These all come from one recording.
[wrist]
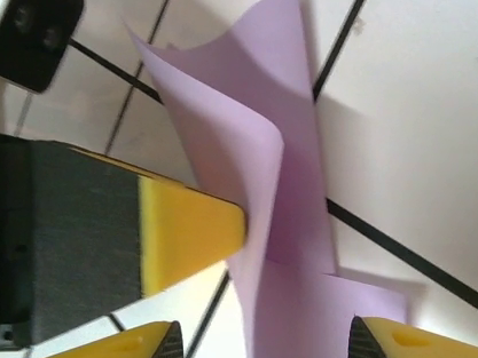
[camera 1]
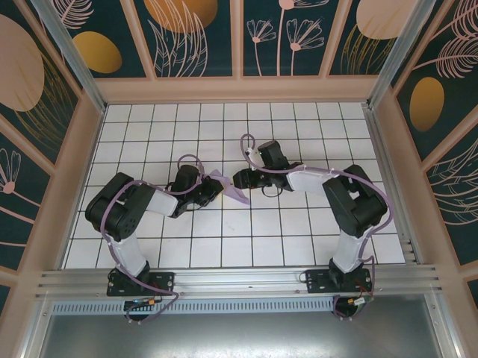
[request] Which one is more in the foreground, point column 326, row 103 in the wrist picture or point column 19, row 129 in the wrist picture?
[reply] Point column 326, row 103 in the wrist picture.
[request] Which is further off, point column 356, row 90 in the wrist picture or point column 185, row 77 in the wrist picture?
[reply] Point column 185, row 77 in the wrist picture.
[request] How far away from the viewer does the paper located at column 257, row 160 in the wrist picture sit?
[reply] About 16.4 centimetres.
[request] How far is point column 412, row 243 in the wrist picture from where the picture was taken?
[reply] About 12.8 centimetres.
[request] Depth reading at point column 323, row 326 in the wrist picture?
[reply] About 14.3 centimetres.
